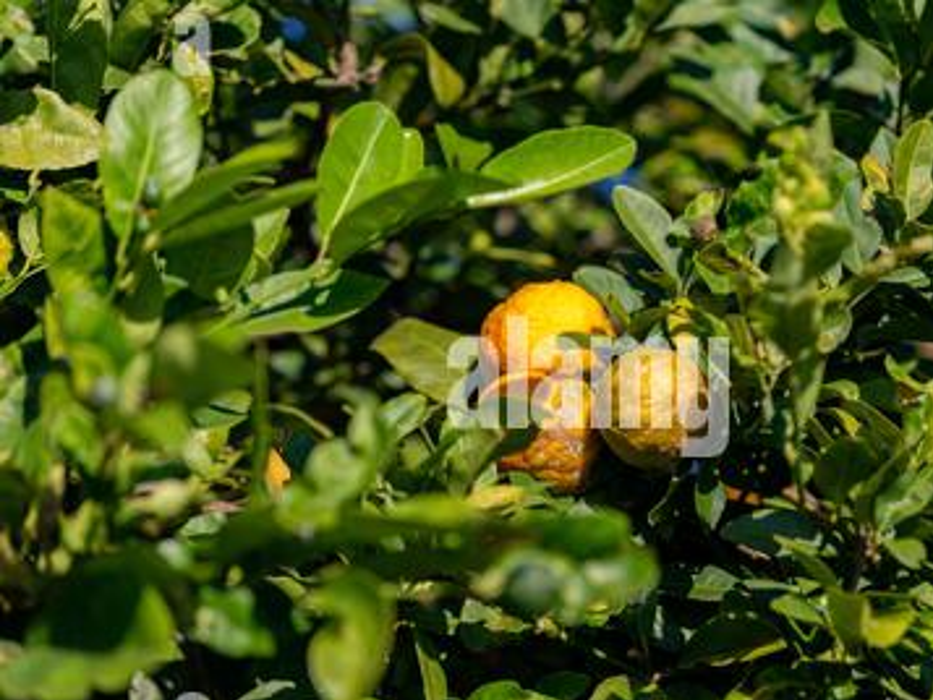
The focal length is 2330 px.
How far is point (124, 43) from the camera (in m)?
1.190
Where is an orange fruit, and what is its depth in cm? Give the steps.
Pixel: (542, 327)
Edge pixels: (482, 348), (607, 312)
Apparent size = √((607 − 482)² + (348 − 312)²) = 130 px
Physical size ≈ 6.4 cm
Distance from the camera = focal length × physical size / apparent size = 2330 × 6.4 / 130 = 114.7 cm
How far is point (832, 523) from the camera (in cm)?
104.3
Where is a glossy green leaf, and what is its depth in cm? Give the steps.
Pixel: (147, 147)
Edge pixels: (124, 238), (168, 74)
Apparent size = √((168 − 124)² + (238 − 74)²) = 170 px
Physical size ≈ 7.1 cm
Distance from the camera = focal length × physical size / apparent size = 2330 × 7.1 / 170 = 97.3 cm
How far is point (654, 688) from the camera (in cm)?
109.5
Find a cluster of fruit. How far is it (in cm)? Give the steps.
Pixel: (581, 385)
Edge pixels: (487, 317), (680, 453)
Apparent size = √((680 − 487)² + (453 − 317)²) = 236 px
Physical size ≈ 11.4 cm
Distance from the camera = focal length × physical size / apparent size = 2330 × 11.4 / 236 = 112.6 cm
